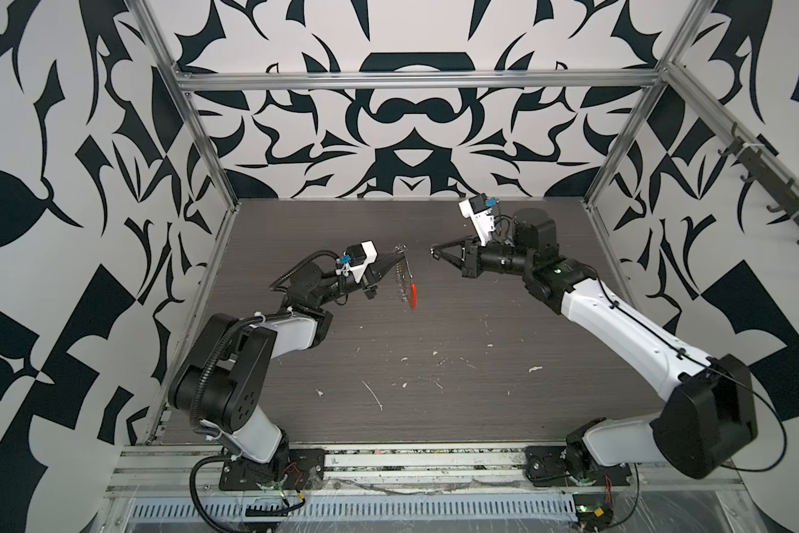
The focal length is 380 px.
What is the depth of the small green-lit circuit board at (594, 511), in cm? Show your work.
Opposite edges: (575, 511), (613, 511)
Physical span ≈ 6.8 cm
Span in pixels = 613 − 575 = 38 px
Depth = focal length × physical span / span in pixels = 380 × 6.8 / 38 = 68.0 cm
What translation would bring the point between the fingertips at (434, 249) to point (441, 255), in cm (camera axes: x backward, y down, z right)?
1.1, 1.1, 1.3
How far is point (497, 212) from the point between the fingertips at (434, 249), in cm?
14.9
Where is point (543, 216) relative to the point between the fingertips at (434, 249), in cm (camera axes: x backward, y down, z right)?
14.7, -5.8, 16.2
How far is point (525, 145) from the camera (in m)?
1.15
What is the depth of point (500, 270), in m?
0.68
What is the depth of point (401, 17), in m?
0.86
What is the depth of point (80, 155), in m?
0.68
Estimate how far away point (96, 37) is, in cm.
72.5
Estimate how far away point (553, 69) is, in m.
0.96
